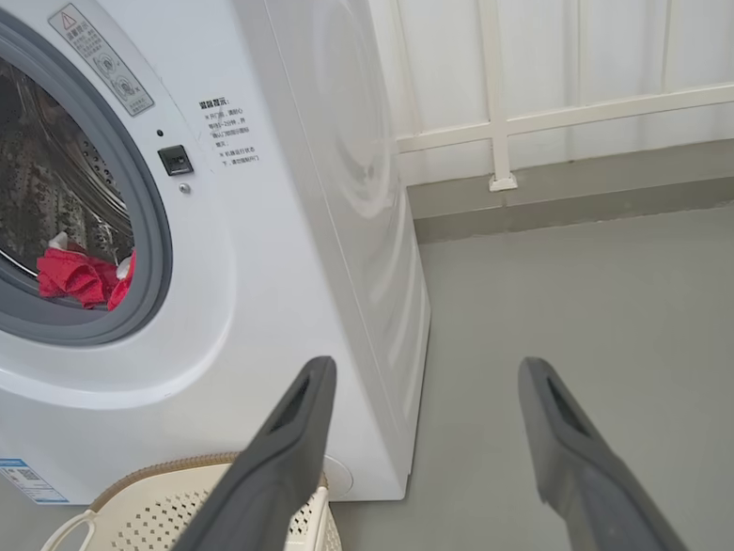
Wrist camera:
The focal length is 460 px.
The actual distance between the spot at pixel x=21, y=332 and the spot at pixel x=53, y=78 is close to 11.8 in.
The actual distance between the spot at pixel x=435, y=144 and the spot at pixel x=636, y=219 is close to 19.4 in.
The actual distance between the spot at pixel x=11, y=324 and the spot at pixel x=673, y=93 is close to 47.1 in.
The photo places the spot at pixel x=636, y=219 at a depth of 38.7 in.
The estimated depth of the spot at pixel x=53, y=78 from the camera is 14.1 in.
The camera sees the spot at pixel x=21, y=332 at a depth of 20.5 in.
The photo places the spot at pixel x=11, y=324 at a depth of 20.4 in.
